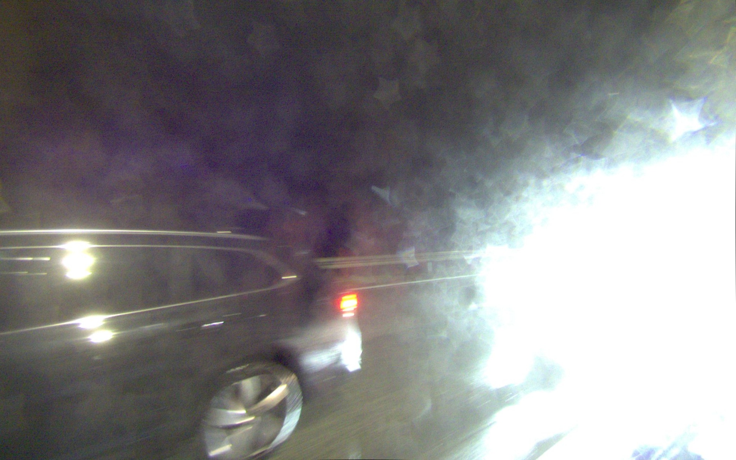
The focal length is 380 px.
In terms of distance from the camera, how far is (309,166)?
2133cm

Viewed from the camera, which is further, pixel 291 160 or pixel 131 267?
pixel 291 160

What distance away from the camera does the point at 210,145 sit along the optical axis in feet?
41.9

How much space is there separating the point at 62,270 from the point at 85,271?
10cm

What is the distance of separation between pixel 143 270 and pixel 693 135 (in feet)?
191

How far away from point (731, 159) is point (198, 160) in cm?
7762

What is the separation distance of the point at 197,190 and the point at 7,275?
1208 centimetres

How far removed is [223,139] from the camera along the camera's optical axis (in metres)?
12.2

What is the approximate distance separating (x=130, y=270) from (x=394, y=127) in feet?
5.88

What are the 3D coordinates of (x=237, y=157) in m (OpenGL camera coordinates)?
(-4.17, 2.17, -12.63)

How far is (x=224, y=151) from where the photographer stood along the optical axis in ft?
41.1

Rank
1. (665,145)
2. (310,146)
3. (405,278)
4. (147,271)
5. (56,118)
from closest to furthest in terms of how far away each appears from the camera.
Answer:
(147,271) < (405,278) < (56,118) < (310,146) < (665,145)

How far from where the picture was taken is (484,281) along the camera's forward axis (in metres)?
11.1

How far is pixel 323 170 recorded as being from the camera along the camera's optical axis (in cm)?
2181

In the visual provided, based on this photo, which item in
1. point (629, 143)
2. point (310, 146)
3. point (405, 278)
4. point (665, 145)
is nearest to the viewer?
point (405, 278)

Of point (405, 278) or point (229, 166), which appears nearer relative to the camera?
point (405, 278)

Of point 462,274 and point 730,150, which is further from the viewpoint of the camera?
point 730,150

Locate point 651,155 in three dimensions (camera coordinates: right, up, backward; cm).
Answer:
(3049, 716, -4018)

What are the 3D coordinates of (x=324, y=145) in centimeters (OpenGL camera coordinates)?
(-207, 413, -2049)

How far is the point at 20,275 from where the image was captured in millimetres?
1860

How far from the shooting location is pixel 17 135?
11024 millimetres

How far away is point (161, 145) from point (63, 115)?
9.74 feet

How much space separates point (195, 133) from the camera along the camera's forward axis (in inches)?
518
